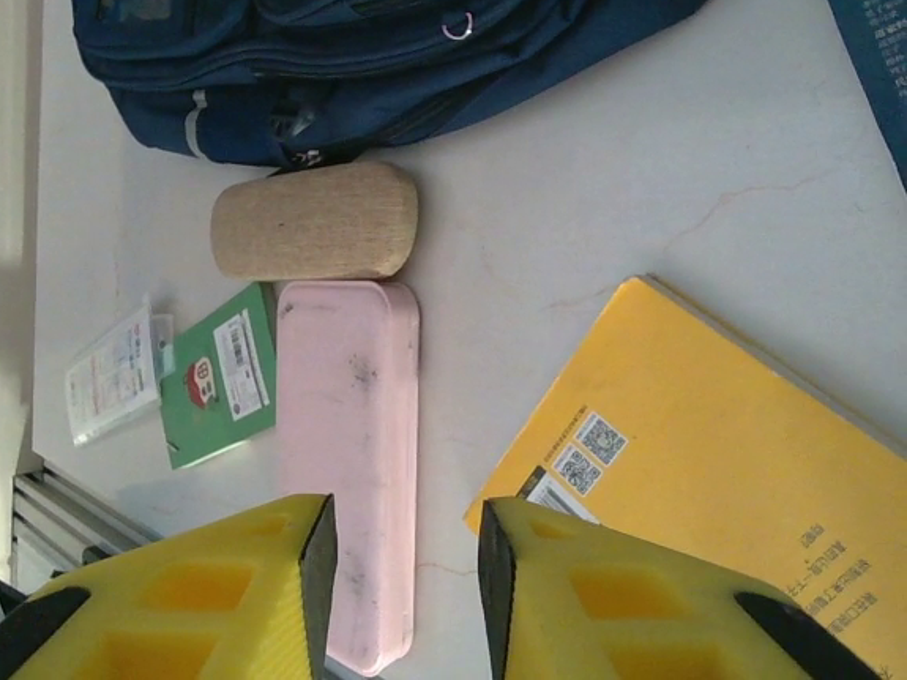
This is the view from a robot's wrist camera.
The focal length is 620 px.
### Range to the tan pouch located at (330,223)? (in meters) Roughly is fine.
0.33 meters.

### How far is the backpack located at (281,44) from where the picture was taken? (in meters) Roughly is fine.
0.30 meters.

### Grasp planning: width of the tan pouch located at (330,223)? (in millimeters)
58 millimeters.

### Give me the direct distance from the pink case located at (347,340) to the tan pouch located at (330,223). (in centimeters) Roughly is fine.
6 centimeters.

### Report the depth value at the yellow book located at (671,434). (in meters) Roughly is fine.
0.23 meters.

